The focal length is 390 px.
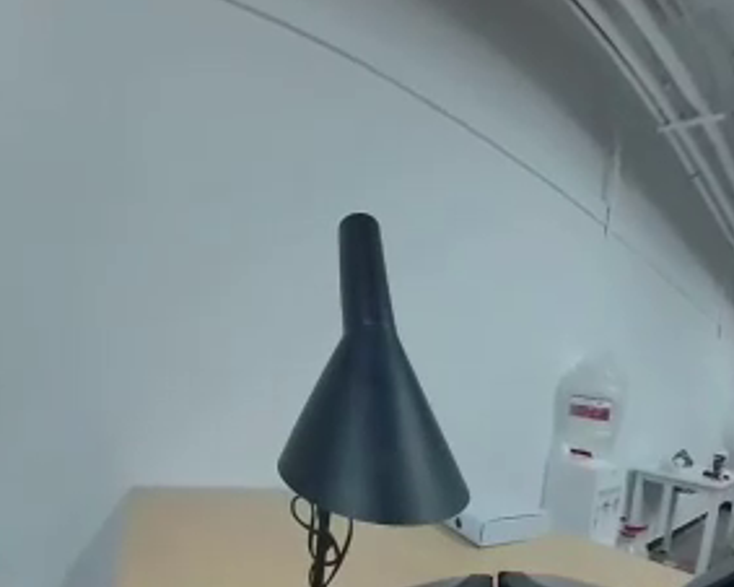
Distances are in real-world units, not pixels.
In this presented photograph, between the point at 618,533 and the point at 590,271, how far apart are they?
139.2cm

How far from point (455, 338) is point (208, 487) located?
3.063 ft

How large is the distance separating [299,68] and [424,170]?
0.53m

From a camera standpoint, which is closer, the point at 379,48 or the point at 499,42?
the point at 379,48

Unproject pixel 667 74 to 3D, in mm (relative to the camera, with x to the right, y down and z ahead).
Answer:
(1482, -1267, 1603)

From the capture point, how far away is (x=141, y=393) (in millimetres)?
960

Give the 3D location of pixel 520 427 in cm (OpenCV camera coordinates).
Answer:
(63.9, 56.7, 150.7)

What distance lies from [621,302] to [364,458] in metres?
2.27

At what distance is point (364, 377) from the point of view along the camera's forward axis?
285 millimetres

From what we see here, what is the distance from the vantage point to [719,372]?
113.38 inches

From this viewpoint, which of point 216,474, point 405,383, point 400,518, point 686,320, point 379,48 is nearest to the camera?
point 400,518

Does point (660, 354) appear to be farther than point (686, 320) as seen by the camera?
No

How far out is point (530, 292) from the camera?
1.60m

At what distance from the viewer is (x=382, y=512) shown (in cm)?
21.6

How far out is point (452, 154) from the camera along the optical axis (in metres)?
1.48

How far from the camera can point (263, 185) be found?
1161mm

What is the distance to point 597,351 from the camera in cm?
181.3

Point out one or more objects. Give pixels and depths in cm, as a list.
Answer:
- lamp (369, 419): 26.1 cm
